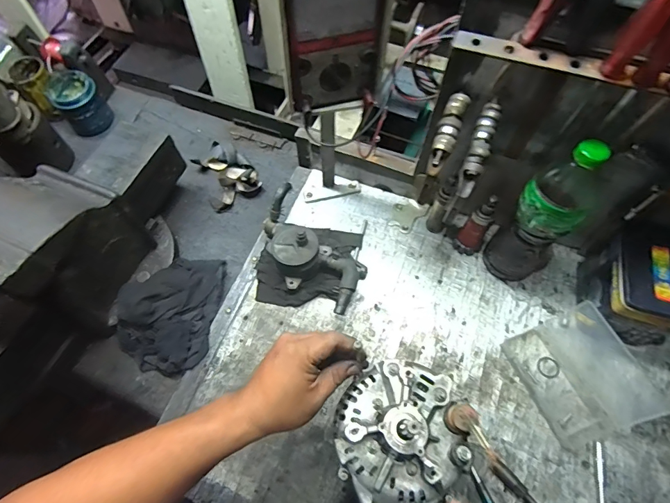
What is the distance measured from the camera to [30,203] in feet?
1.68

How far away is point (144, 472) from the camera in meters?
0.36

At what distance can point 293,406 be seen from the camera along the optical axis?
40.0 cm

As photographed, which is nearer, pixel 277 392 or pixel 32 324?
pixel 277 392

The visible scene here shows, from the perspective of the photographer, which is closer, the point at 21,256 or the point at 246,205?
the point at 21,256

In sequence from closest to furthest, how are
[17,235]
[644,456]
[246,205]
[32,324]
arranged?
[17,235] → [32,324] → [644,456] → [246,205]

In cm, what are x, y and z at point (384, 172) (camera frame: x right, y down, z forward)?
(8.9, -14.4, 73.8)

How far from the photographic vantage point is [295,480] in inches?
21.84

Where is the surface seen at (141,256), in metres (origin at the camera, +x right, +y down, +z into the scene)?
(-0.336, 0.008, 0.674)

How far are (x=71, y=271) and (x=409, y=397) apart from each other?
468 millimetres

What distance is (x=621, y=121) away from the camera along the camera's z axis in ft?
1.50

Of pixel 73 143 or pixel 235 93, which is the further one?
pixel 235 93

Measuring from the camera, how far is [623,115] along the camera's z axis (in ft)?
1.49

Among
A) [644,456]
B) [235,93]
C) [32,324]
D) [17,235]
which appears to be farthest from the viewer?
[235,93]

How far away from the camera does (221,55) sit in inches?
35.77

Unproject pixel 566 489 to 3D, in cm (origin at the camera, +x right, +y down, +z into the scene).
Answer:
(30.8, 31.8, 55.8)

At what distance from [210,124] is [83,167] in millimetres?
364

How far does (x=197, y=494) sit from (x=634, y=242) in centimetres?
69.6

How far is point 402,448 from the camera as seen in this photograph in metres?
0.39

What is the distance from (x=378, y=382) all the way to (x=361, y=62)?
1.236 ft

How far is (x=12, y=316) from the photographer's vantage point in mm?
507

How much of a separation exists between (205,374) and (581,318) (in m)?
0.59

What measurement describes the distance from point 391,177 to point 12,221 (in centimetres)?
57.7
